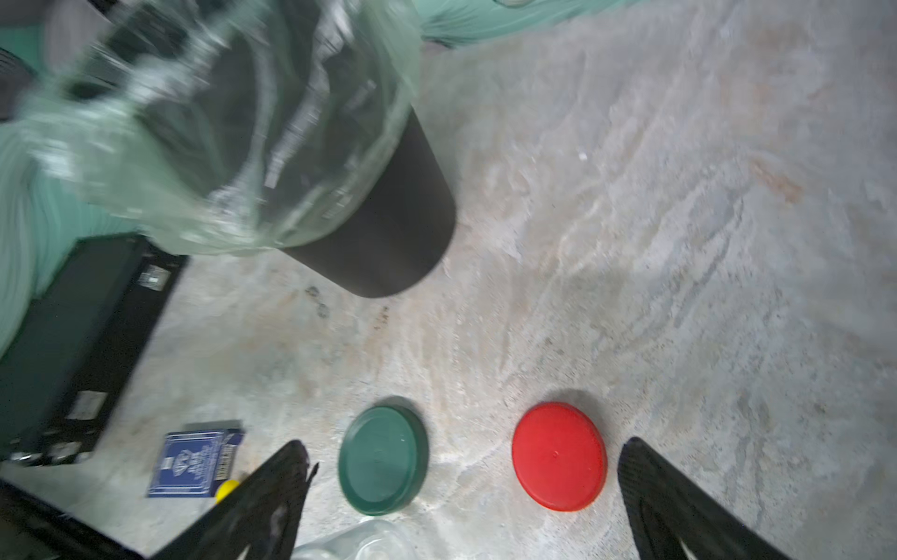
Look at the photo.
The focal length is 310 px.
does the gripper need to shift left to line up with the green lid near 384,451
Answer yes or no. yes
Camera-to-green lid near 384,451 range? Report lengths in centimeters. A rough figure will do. approximately 28 centimeters
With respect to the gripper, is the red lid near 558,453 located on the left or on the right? right
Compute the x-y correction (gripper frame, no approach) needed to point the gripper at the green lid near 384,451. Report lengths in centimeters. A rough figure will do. left by 7 centimeters / down by 17 centimeters
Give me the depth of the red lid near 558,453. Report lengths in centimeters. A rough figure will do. approximately 23 centimeters
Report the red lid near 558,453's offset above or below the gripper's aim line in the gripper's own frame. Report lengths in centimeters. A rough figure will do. down by 12 centimeters
